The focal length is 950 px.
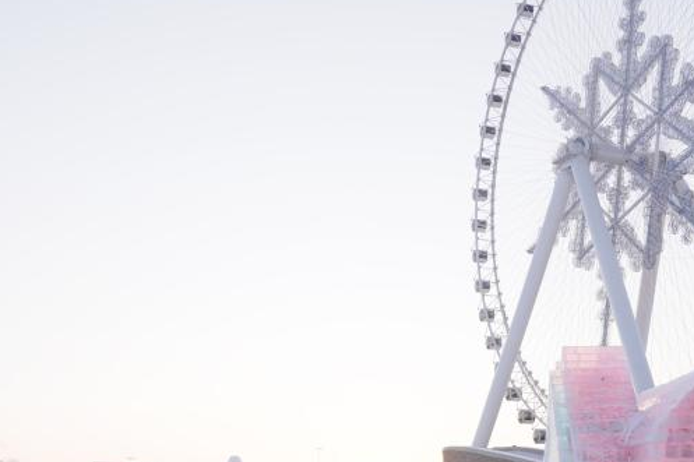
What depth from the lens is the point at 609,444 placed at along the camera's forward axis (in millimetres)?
30942

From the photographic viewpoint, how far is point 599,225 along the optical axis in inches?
1411

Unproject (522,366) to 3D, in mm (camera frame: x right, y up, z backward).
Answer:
(8564, -6604, -45876)

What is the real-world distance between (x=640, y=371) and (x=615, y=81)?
12843 millimetres

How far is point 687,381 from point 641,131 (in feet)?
40.8

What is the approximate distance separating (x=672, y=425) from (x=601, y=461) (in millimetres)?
3595

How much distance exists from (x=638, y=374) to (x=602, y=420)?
206 cm

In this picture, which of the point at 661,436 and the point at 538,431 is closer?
the point at 661,436

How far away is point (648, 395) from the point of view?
102 ft

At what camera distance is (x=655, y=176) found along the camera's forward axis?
3710cm

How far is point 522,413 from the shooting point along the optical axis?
149 feet

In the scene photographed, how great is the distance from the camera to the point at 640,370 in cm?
3222

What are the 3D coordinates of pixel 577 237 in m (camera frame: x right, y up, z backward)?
(10.10, -0.33, -41.62)

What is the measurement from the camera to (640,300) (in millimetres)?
39029

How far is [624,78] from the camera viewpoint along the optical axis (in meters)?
38.7

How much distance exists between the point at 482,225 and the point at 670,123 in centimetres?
1373

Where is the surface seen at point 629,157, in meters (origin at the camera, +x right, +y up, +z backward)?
(11.40, 2.96, -38.52)

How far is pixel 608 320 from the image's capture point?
4232 cm

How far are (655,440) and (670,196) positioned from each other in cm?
1166
